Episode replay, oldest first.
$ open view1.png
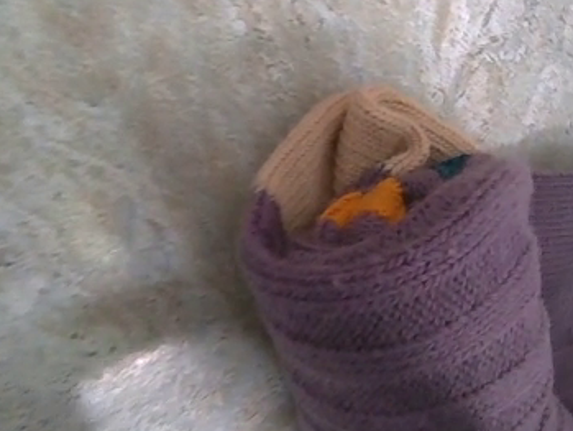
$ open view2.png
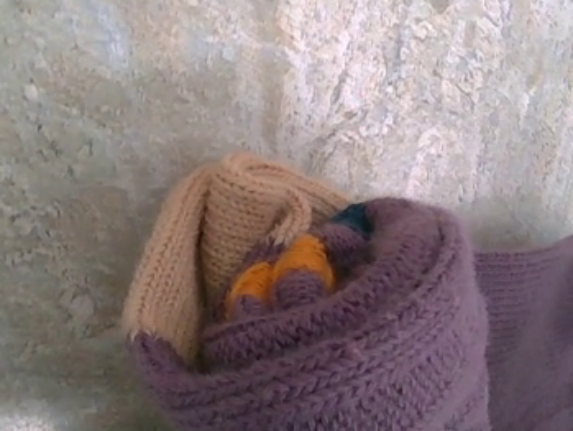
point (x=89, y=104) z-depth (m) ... 0.088
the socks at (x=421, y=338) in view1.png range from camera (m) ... 0.091
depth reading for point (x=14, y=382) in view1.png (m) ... 0.093
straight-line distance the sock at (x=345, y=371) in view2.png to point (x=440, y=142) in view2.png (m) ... 0.088
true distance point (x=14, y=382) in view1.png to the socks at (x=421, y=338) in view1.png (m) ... 0.059
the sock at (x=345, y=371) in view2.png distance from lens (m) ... 0.069
